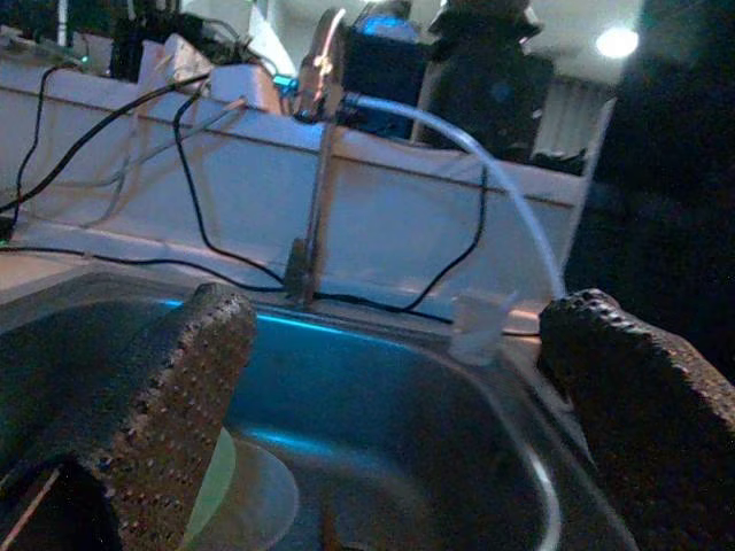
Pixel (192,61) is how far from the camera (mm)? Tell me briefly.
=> 616 mm or so.
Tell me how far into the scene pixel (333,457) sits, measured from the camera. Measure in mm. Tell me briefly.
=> About 580 mm from the camera.
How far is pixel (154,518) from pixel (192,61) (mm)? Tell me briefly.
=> Looks like 670 mm.
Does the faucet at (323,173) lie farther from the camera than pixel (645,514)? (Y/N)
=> Y
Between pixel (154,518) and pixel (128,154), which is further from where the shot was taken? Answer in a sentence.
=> Pixel (128,154) is the farther one.
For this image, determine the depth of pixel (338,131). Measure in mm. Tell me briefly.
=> Roughly 584 mm from the viewpoint.
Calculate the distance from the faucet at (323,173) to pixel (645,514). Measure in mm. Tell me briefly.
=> Somewhere around 532 mm.
